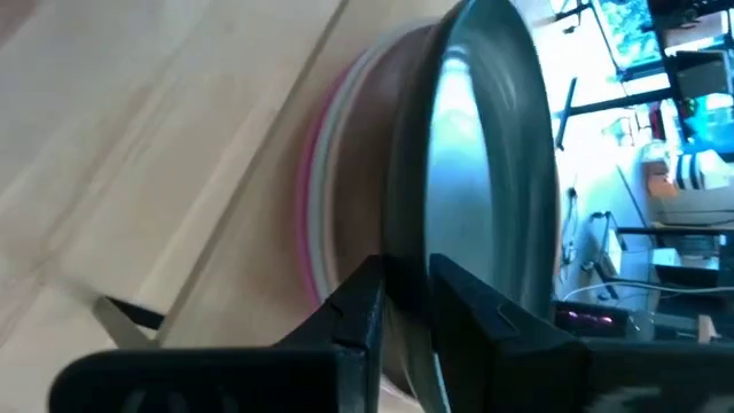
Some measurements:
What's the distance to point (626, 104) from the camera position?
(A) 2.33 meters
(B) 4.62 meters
A
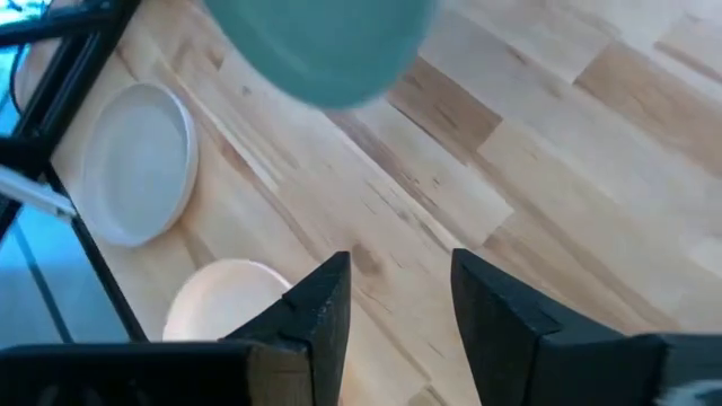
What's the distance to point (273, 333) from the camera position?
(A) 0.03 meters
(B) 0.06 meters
B
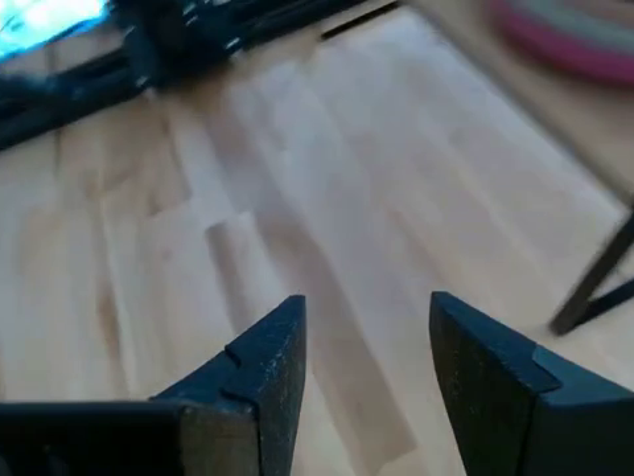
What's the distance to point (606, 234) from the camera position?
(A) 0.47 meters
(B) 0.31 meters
B
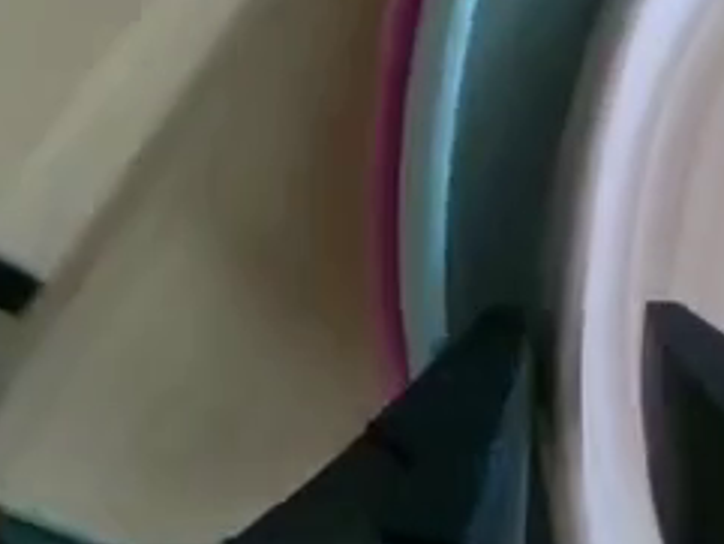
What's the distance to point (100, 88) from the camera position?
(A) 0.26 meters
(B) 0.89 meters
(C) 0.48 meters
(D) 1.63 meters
A
